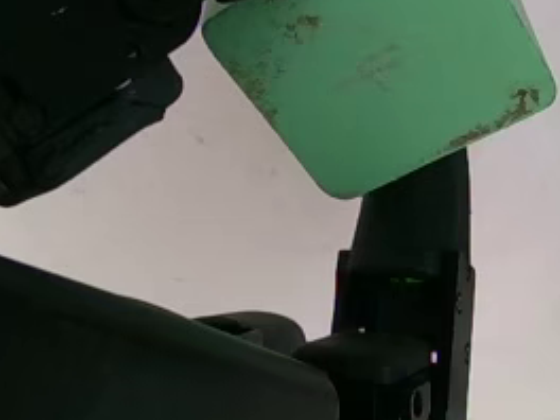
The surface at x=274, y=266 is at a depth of 404 millimeters.
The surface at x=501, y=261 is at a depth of 399 millimeters.
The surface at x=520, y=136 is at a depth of 350 millimeters.
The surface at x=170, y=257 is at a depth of 402 millimeters.
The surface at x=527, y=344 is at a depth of 438 millimeters.
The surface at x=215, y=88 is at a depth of 338 millimeters.
